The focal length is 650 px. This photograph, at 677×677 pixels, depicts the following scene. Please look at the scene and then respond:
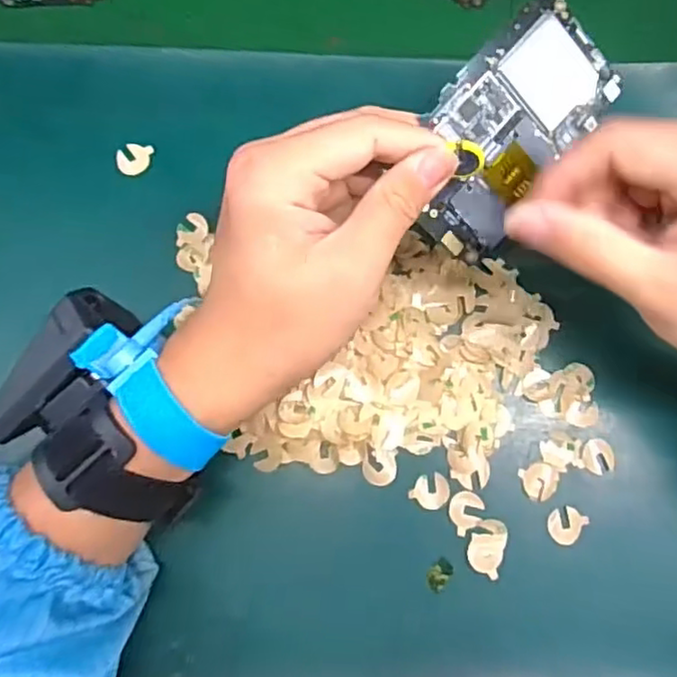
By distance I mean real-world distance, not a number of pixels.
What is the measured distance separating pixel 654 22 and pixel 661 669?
471 mm

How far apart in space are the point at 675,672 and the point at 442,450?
0.495 ft

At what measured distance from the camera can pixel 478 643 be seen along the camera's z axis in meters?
0.336

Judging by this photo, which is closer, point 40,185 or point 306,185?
point 306,185

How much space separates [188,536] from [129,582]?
4.1 centimetres

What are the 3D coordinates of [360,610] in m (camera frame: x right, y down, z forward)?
(0.014, 0.131, 0.349)

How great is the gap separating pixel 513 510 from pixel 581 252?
0.511 ft

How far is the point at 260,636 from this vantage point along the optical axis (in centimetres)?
35.1

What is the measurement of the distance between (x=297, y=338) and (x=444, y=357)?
11.4 centimetres

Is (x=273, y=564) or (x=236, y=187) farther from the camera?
(x=273, y=564)

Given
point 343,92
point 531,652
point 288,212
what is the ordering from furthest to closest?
point 343,92 > point 531,652 > point 288,212

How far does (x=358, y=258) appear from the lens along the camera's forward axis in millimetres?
254

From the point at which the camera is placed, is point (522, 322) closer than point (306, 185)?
No

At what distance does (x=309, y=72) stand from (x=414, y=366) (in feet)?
0.609

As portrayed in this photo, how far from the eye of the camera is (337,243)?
9.98 inches

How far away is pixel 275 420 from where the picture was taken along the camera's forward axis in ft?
1.147

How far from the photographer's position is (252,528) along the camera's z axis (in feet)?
1.152

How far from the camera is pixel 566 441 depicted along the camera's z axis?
1.116ft

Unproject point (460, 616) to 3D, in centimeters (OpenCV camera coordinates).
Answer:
(6.2, 13.3, 33.8)

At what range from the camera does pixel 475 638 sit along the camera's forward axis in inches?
13.25

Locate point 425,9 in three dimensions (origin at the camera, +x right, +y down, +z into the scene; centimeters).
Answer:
(6.3, -24.2, 44.3)

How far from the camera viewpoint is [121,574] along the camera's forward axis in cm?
31.6

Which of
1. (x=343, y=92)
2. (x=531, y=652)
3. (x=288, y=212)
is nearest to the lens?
(x=288, y=212)
